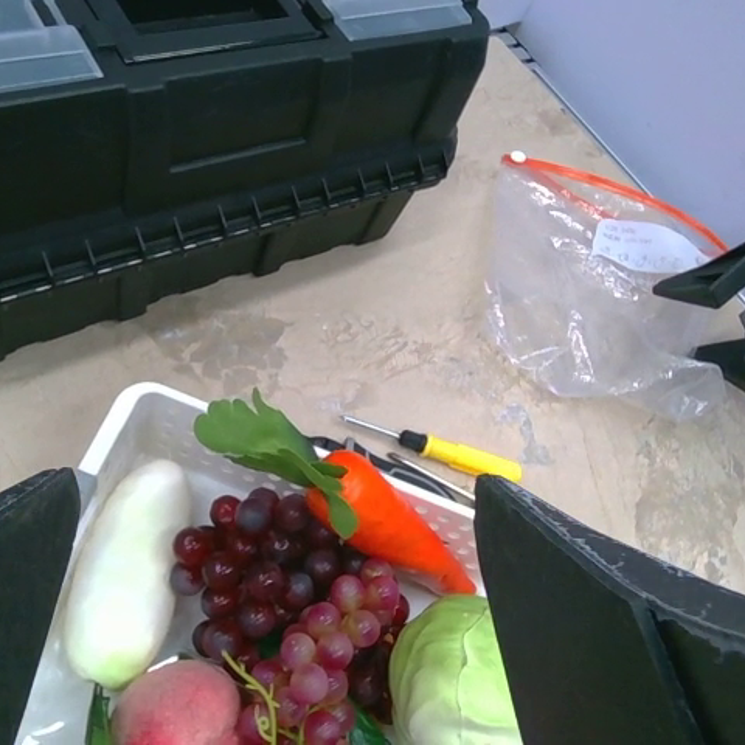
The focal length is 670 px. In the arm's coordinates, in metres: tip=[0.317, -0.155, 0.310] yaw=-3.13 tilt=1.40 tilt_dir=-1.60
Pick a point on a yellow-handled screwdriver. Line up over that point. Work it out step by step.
Yellow-handled screwdriver: at (464, 458)
Spot straight below the gripper: (182, 660)
Error right in the picture ≈ 0.200 m
Error up in the picture ≈ 0.157 m
Picture right, in the arm's axes = (cos(yaw), sin(yaw)) = (cos(-3.13), sin(-3.13)) = (-1.000, -0.012)
Picture up, in the arm's axes = (-sin(yaw), cos(yaw)) = (0.012, -1.000)
Move = error right · picture right + error up · picture up = 0.200 · (-1.000, -0.012) + 0.157 · (0.012, -1.000) = (-0.198, -0.159) m
New position = tip + move = (0.317, -0.155) + (-0.198, -0.159) = (0.119, -0.314) m
Distance to move = √((-0.198)² + (-0.159)²) = 0.254 m
Lined up before the move (within 0.02 m)? 0.254 ≥ 0.02, so no
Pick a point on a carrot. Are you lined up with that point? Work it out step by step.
Carrot: at (255, 433)
Spot straight below the gripper: (182, 660)
Error right in the picture ≈ 0.018 m
Error up in the picture ≈ 0.088 m
Picture right, in the arm's axes = (cos(yaw), sin(yaw)) = (cos(-3.13), sin(-3.13)) = (-1.000, -0.012)
Picture up, in the arm's axes = (-sin(yaw), cos(yaw)) = (0.012, -1.000)
Move = error right · picture right + error up · picture up = 0.018 · (-1.000, -0.012) + 0.088 · (0.012, -1.000) = (-0.017, -0.088) m
New position = tip + move = (0.317, -0.155) + (-0.017, -0.088) = (0.300, -0.243) m
Distance to move = √((-0.017)² + (-0.088)²) = 0.090 m
Lined up (within 0.02 m)? 0.090 ≥ 0.02, so no
